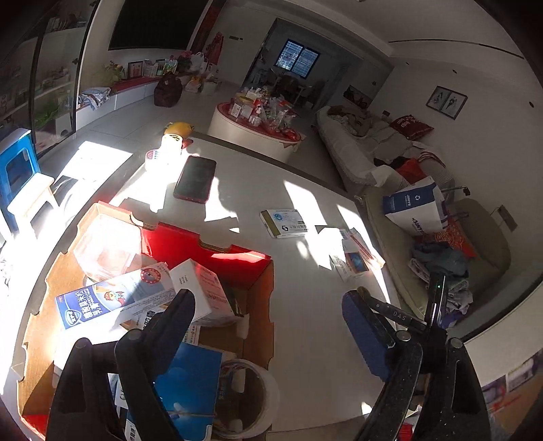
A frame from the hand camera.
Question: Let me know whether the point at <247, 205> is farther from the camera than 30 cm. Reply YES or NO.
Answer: YES

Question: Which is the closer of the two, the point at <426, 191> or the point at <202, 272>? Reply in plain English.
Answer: That's the point at <202, 272>.

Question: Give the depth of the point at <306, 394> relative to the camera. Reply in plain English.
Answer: 23.8 cm.

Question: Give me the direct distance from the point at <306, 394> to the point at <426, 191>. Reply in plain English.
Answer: They're about 109.4 cm apart.

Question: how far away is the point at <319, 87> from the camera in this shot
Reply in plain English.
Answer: It's roughly 473.0 cm from the lens.

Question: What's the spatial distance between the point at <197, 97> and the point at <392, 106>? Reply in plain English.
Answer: Estimated: 322.7 cm.

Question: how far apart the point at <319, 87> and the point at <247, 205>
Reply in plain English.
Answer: Estimated: 611.3 cm.

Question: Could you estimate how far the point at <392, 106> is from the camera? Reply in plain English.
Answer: Around 262.3 cm.

